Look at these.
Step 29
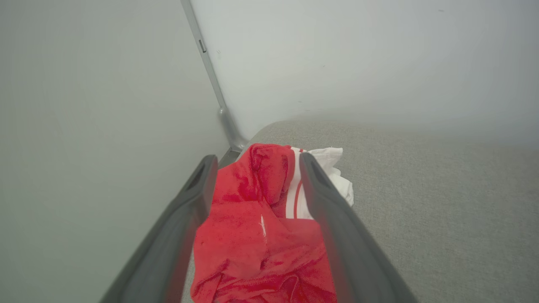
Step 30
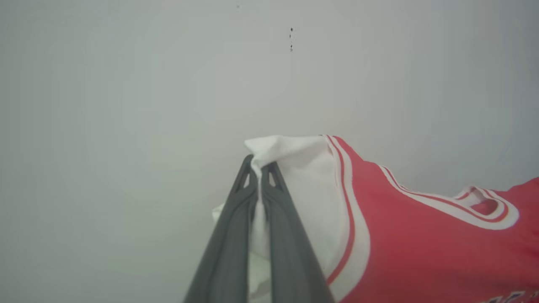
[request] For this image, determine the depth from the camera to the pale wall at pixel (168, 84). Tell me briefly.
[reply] I'd estimate 355 millimeters.
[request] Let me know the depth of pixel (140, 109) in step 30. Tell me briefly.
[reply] 360 millimeters from the camera.
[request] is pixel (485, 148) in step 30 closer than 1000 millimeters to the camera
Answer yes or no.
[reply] yes
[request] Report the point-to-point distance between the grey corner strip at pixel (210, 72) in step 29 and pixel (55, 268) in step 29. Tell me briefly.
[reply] That's roughly 604 millimeters.
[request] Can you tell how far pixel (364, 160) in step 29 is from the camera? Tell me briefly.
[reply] Depth: 351 millimeters.
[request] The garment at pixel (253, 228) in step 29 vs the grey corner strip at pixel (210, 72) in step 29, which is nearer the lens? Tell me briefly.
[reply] That's the garment.
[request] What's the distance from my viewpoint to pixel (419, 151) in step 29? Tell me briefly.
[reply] Pixel (419, 151) in step 29 sits about 351 millimeters away.
